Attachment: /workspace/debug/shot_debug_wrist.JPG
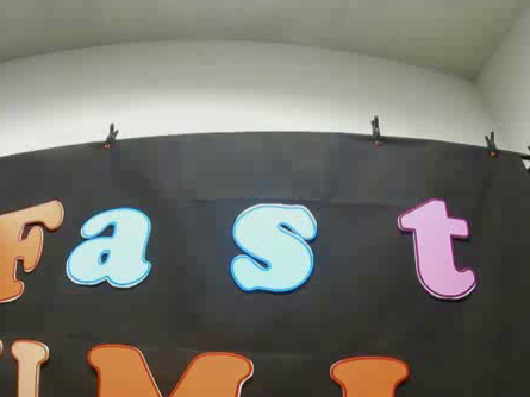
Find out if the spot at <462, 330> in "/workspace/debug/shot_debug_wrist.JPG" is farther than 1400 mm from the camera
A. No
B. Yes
A
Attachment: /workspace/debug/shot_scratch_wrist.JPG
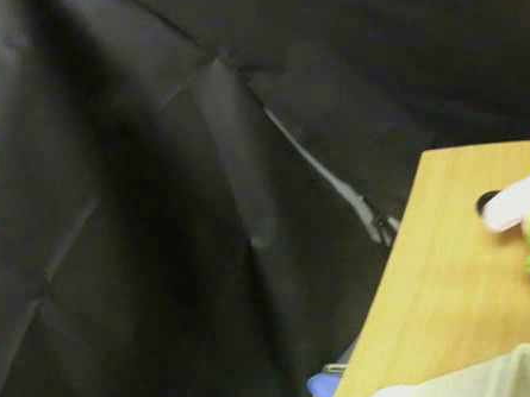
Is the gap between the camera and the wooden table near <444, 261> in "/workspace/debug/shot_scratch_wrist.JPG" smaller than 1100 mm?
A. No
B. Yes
B
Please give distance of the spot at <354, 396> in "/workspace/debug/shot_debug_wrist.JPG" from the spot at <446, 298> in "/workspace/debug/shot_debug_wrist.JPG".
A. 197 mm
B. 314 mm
B
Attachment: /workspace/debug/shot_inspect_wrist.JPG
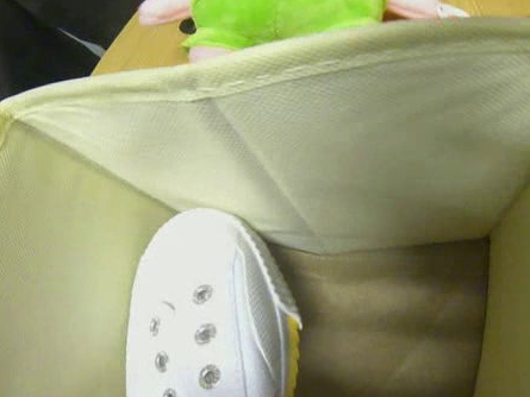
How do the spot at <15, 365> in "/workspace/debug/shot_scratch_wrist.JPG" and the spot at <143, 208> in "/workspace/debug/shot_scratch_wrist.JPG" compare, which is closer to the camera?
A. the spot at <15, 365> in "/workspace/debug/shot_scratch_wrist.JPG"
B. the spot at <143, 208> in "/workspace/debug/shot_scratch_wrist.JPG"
A
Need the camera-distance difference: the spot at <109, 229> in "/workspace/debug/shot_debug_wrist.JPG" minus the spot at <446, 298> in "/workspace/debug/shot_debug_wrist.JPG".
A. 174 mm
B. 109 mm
A
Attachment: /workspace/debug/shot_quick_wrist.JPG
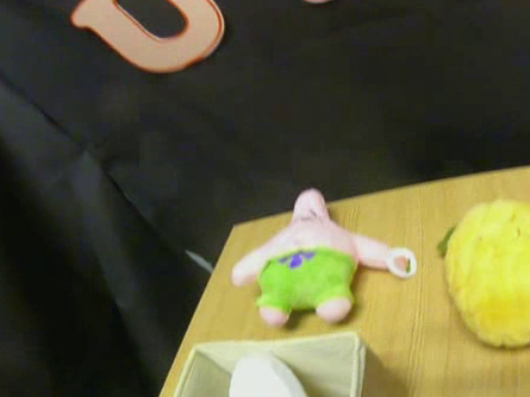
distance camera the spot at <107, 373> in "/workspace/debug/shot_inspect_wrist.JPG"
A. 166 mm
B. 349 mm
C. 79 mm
A
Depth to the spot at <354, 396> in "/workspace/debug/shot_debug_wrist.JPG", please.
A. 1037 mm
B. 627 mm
B
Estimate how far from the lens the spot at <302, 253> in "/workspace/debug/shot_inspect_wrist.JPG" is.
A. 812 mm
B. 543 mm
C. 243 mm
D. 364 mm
C
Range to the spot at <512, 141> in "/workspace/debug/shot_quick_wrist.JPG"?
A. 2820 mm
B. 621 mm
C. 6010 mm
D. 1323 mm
B
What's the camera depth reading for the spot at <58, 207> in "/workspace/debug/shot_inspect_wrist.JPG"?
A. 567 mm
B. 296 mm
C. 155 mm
C
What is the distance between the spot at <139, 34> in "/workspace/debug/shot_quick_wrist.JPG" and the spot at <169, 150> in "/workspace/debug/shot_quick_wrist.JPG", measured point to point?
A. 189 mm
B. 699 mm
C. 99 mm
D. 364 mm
D
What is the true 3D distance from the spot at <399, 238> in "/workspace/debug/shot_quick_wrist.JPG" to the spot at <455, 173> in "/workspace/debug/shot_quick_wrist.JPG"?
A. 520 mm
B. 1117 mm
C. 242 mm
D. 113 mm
C
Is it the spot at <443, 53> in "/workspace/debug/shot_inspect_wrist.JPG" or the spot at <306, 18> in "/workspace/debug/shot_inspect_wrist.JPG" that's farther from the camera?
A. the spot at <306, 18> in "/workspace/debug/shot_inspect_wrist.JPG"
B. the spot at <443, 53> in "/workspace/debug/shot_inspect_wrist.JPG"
A
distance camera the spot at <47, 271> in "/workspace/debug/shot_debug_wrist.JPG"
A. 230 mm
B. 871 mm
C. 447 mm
B
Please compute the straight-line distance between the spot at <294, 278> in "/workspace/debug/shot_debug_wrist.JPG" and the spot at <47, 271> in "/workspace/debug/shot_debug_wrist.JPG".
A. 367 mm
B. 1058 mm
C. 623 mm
C
